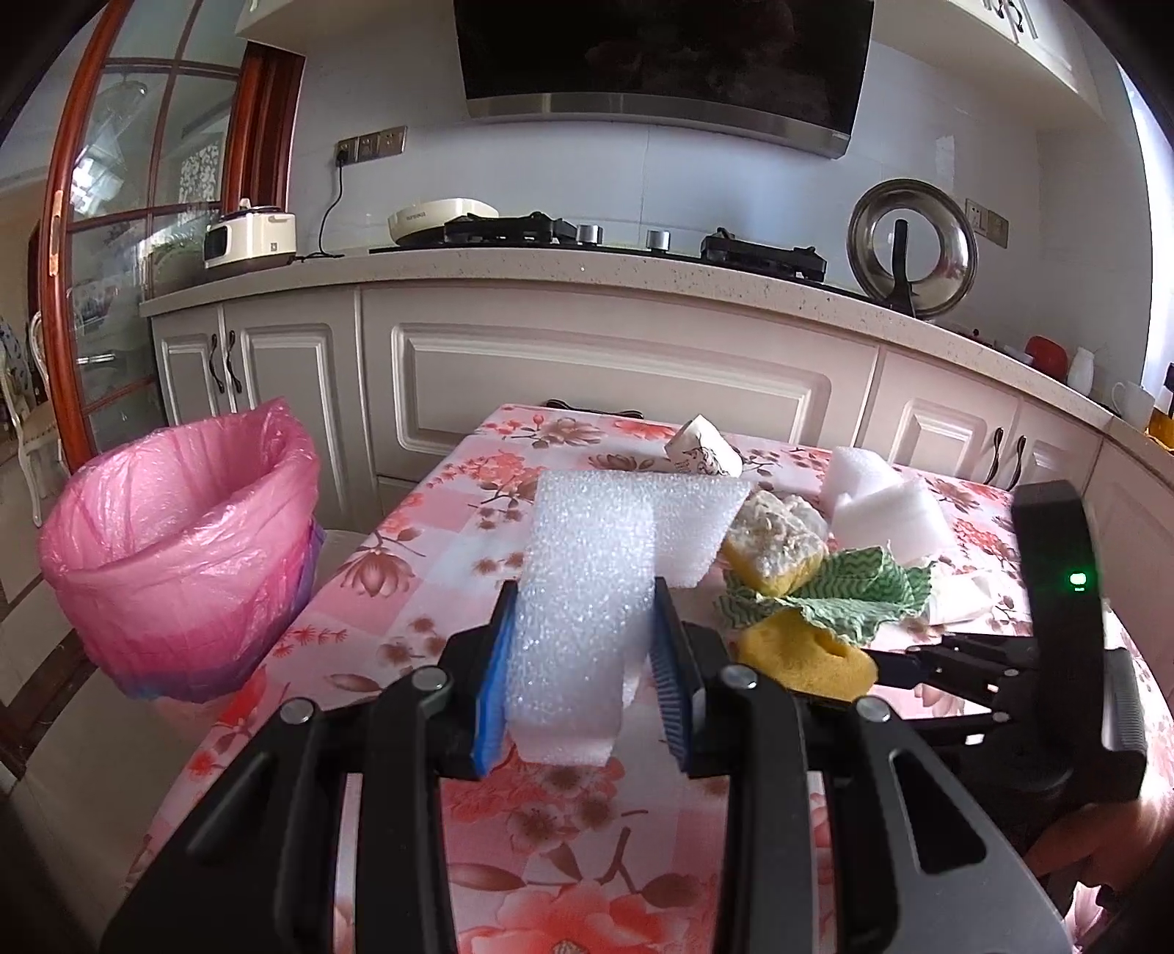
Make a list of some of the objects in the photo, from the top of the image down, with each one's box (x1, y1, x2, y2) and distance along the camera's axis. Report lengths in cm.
white rice cooker: [203, 199, 296, 277], 77.7 cm
black gas stove: [371, 211, 827, 285], 64.5 cm
yellow sponge: [721, 489, 828, 597], 24.9 cm
green striped cloth: [717, 547, 930, 646], 22.0 cm

